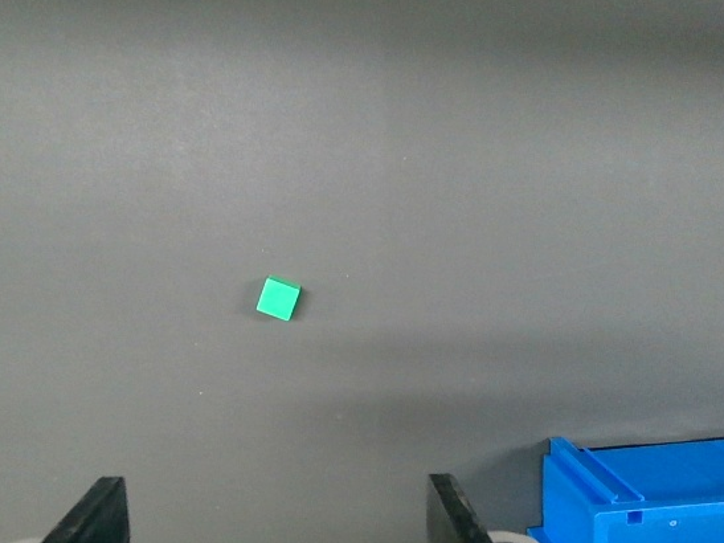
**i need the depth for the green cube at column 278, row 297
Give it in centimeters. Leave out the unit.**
55

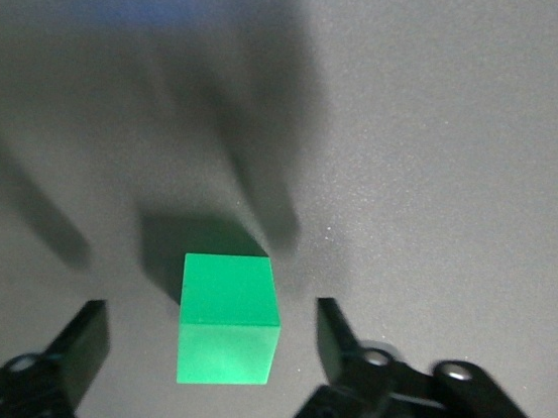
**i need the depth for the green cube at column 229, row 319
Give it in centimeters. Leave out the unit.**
13

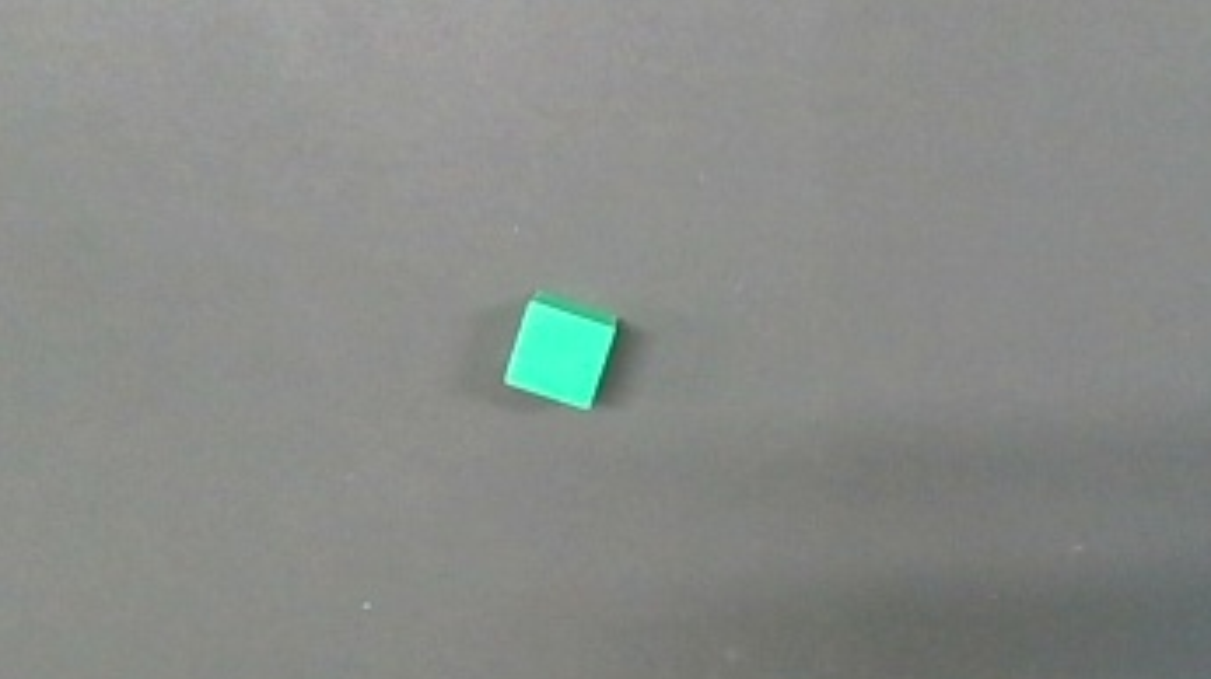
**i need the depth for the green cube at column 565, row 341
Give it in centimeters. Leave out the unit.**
56

